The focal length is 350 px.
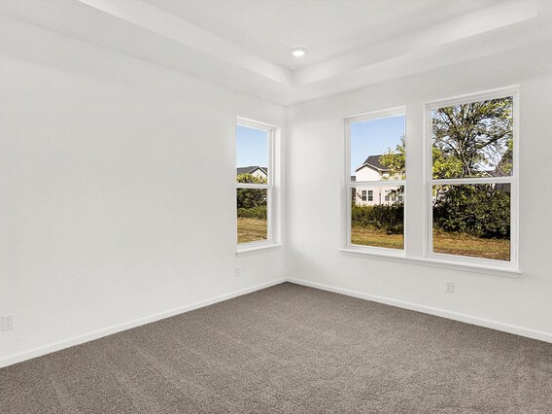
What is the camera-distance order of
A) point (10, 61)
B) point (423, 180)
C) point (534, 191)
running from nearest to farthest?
point (10, 61) < point (534, 191) < point (423, 180)

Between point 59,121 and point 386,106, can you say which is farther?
point 386,106

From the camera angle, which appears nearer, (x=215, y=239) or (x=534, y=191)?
(x=534, y=191)

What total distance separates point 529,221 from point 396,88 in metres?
1.87

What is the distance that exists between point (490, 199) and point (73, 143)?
3813mm

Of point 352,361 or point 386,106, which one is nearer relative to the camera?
point 352,361

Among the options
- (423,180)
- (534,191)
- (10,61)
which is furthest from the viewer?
(423,180)

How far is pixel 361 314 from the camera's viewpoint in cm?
371

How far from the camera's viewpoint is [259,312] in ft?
12.3

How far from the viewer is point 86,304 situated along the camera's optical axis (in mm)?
3021

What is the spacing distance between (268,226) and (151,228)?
189 cm

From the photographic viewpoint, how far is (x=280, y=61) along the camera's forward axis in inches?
155

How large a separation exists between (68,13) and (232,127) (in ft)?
6.63

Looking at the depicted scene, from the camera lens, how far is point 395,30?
322cm

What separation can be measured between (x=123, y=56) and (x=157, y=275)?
6.89 ft

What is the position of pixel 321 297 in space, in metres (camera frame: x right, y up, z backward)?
(0.55, -1.10, -4.29)

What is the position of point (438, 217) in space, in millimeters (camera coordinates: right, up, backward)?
(1723, -108, -3757)

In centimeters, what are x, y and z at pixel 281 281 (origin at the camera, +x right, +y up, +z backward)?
(7, -105, -499)

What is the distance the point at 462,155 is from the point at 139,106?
3.22m

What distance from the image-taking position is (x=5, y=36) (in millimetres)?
2575

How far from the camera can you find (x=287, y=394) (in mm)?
2221

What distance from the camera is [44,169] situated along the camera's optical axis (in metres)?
2.77

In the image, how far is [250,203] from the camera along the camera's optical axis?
4.65 m
